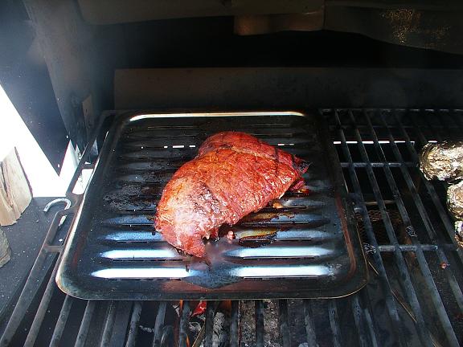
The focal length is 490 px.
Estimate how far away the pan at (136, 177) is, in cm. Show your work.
Endpoints: (55, 277), (367, 271)
Real span ≈ 41.7 cm
Apparent span = sqrt((367 - 55)^2 + (277 - 271)^2) = 312 px
Depth = focal length * real span / apparent span = 490 * 41.7 / 312 = 65.5 cm
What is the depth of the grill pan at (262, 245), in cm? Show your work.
Endpoints: (55, 278), (368, 272)
Real span ≈ 41.8 cm
Apparent span = sqrt((368 - 55)^2 + (278 - 272)^2) = 313 px
Depth = focal length * real span / apparent span = 490 * 41.8 / 313 = 65.4 cm
